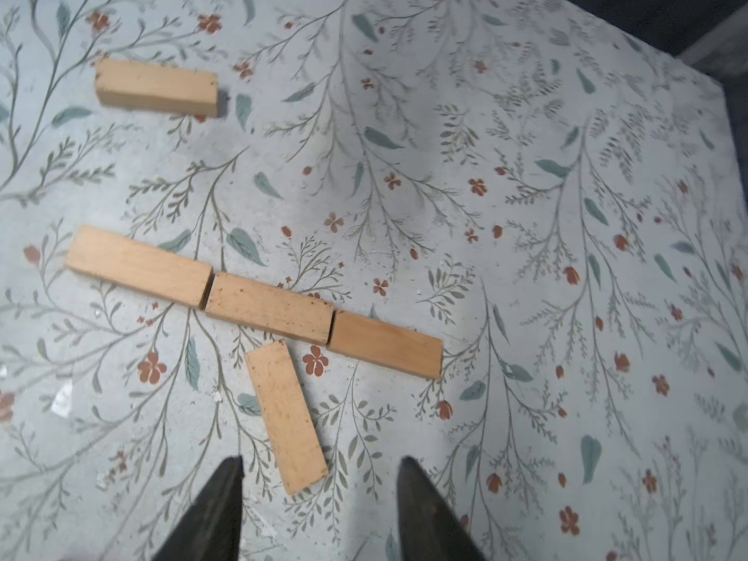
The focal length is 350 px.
Input: If the photo were cut vertically halfway between the lone tan block seen at <156, 87> and the angled tan block seen at <286, 418>, would the angled tan block seen at <286, 418> be on the right or left piece?
Options: right | left
Output: right
Input: Would the lone tan block seen at <156, 87> have to shift right in the image to move horizontally toward the angled tan block seen at <286, 418>?
Options: yes | no
Output: yes
